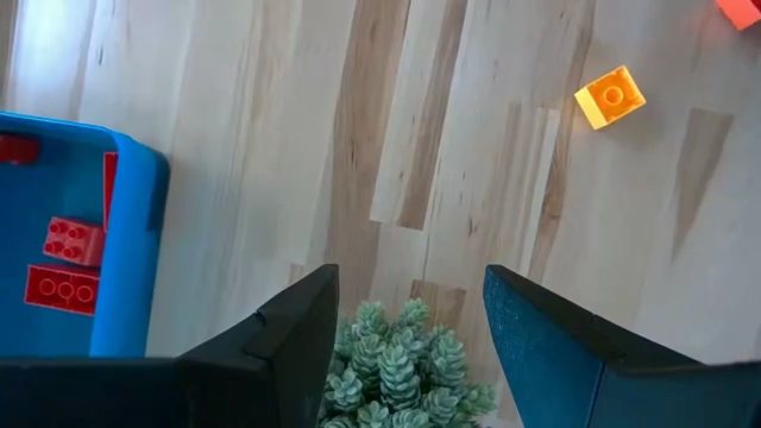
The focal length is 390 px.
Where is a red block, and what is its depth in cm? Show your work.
Pixel: (62, 285)
Endpoints: (58, 309), (65, 266)
Size in the image = √((65 − 58)² + (309 − 266)²) = 44 px
Actual size ≈ 3.5 cm
Distance = focal length × actual size / size in the image = 390 × 3.5 / 44 = 31.0 cm
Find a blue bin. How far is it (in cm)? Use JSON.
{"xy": [51, 188], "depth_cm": 33.3}
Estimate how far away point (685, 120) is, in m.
0.294
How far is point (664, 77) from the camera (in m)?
0.295
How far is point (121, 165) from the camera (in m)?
0.259
